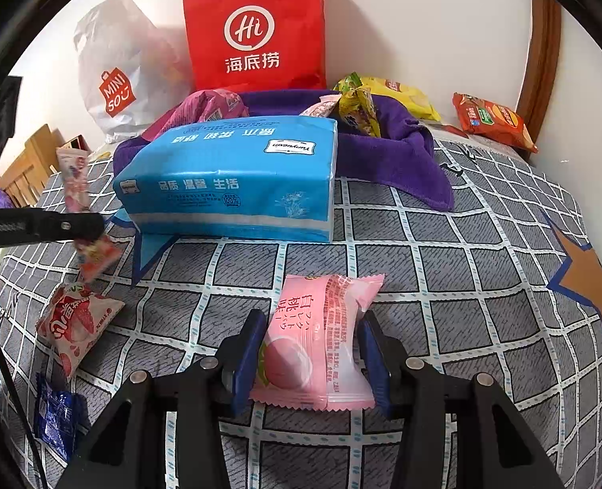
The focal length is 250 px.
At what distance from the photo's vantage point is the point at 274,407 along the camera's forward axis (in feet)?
0.286

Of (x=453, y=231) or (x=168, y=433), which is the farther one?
(x=453, y=231)

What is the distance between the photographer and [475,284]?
127 millimetres

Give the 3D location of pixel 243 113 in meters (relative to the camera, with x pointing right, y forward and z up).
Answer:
(-0.075, 0.279, 0.170)

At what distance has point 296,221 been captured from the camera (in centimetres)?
14.1

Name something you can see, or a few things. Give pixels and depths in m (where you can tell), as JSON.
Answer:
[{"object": "orange chip bag", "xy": [494, 121], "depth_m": 0.306}, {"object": "red Hi bag", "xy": [255, 36]}, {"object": "white Miniso bag", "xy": [112, 75]}, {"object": "blue tissue pack", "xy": [235, 183], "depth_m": 0.125}, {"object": "pink peach snack packet", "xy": [321, 338], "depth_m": 0.094}, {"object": "strawberry packet", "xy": [74, 326]}]

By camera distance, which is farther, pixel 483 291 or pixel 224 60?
pixel 224 60

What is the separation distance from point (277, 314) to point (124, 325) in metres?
0.102

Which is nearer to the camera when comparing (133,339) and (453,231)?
(133,339)

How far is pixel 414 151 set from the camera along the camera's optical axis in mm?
177

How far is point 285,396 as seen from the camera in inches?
3.42

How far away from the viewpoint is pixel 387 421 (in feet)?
0.263

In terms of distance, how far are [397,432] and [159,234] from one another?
0.657ft

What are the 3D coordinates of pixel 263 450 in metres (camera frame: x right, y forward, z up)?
(-0.017, 0.074, -0.085)

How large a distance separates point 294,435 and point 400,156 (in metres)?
0.201

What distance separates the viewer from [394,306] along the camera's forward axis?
0.123m

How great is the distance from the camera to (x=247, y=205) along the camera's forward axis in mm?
136

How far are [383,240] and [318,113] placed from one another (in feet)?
0.511
